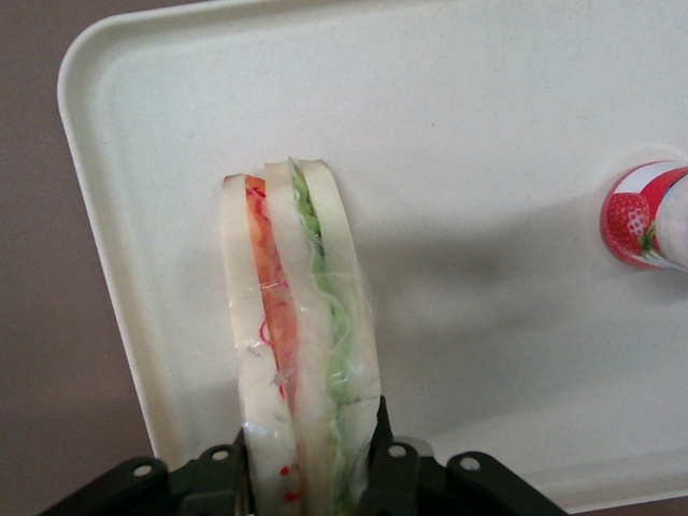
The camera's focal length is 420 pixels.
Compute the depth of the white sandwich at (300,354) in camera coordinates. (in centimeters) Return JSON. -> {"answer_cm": 13}
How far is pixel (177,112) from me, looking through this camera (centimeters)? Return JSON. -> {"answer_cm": 18}
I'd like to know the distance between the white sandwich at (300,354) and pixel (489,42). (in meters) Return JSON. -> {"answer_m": 0.16}
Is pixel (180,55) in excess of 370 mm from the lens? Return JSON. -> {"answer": false}
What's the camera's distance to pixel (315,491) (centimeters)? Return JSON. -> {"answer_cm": 11}
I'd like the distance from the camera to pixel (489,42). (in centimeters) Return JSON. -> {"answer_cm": 18}
